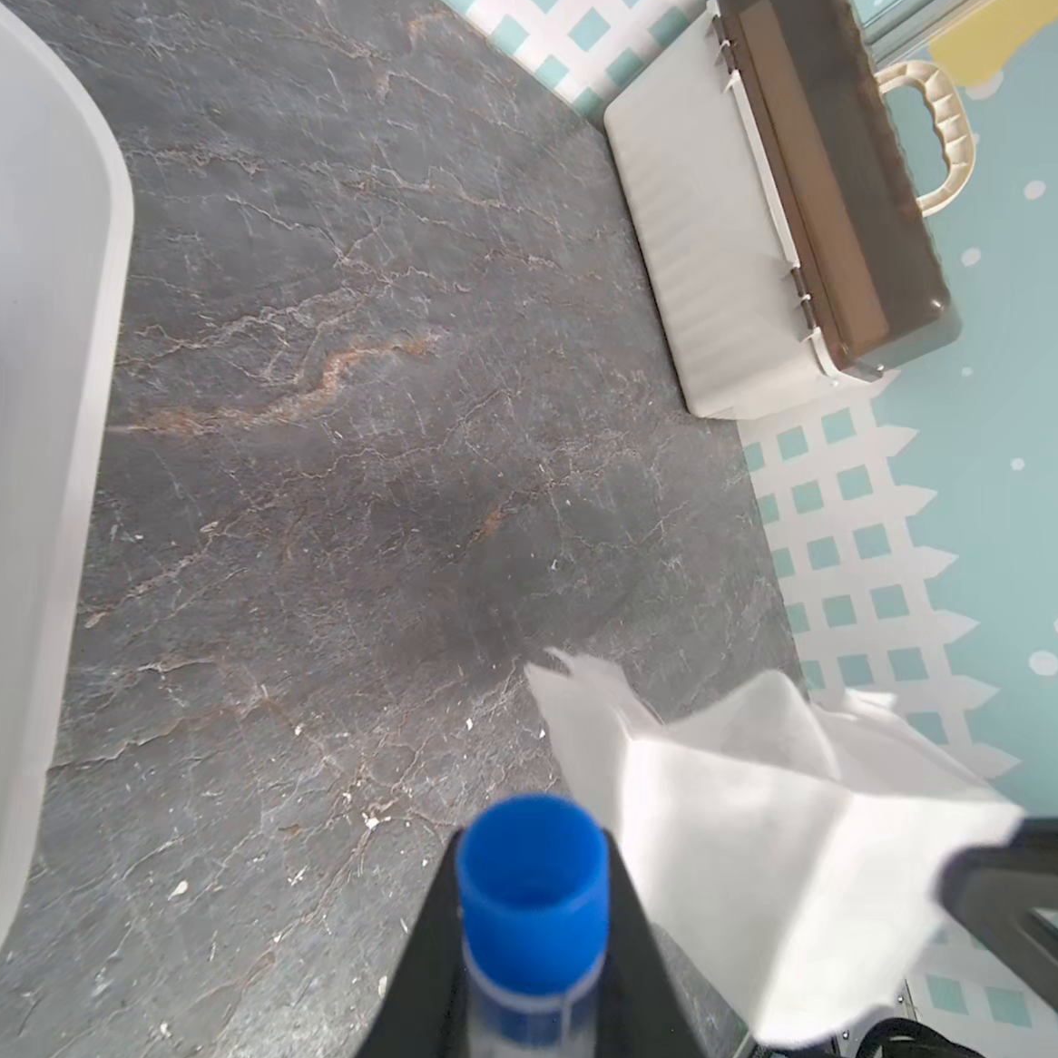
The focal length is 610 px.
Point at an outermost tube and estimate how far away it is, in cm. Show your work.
Location: (531, 859)
Edges: (460, 895), (608, 895)
Apparent size = 608 − 460 = 148 px
True size ≈ 1.6 cm
Distance = focal length × true size / apparent size = 610 × 1.6 / 148 = 6.6 cm
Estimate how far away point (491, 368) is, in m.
0.378
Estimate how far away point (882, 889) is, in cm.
14.6
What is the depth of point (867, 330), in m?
0.487
